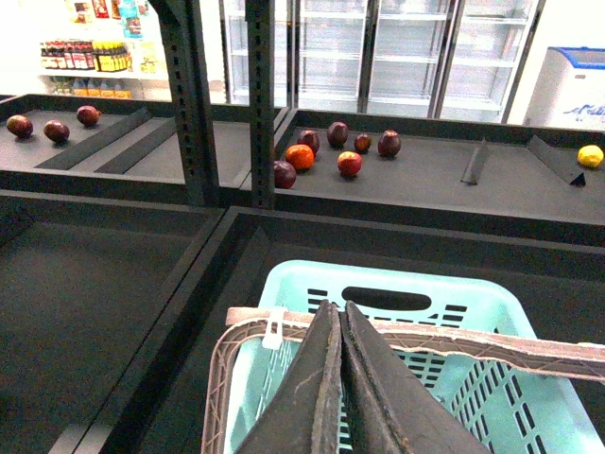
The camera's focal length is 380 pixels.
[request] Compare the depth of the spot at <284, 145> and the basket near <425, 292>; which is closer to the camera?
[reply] basket near <425, 292>
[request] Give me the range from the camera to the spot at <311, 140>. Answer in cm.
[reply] 128.8
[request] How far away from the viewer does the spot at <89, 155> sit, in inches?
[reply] 51.2
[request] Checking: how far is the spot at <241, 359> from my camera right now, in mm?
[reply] 320
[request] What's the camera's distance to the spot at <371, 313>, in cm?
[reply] 45.1
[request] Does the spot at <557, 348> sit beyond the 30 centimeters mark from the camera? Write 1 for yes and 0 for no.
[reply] 0
